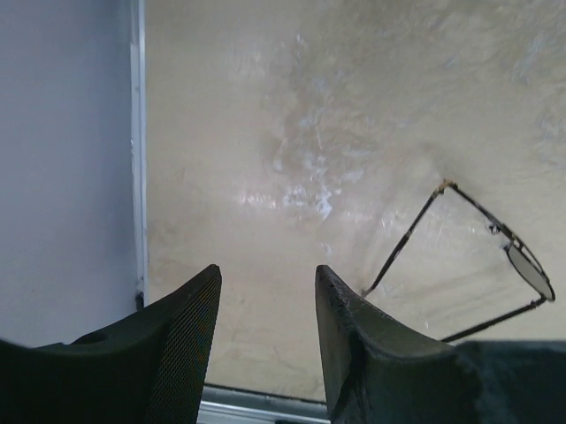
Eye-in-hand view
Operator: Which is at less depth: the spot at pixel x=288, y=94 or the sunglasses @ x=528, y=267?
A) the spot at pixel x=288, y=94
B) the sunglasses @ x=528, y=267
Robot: A
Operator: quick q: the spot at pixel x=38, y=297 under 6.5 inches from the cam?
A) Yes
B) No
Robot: B
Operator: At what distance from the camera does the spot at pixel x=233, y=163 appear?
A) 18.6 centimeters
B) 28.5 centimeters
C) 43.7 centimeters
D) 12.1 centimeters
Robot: B
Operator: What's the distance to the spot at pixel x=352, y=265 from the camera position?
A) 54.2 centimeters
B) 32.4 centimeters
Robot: B
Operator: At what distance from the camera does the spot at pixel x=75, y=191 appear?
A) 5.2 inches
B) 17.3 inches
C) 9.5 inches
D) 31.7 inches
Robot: C
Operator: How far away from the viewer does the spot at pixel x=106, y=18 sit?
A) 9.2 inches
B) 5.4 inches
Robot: A
